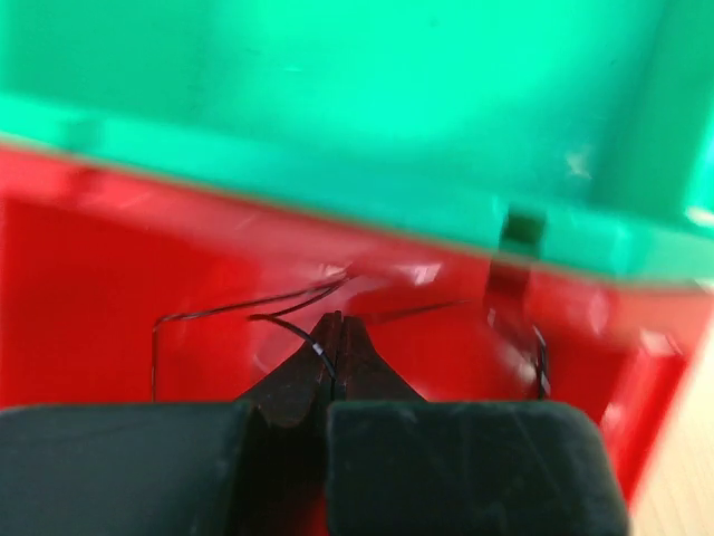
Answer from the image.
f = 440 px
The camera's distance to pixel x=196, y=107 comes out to 16.1 cm.
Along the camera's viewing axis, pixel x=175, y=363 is 16.9 cm out.
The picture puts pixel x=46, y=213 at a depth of 10.4 cm.
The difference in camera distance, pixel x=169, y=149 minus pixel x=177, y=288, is -7.6 cm.
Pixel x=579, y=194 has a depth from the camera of 13.5 cm.
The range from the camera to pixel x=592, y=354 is 12.1 cm.
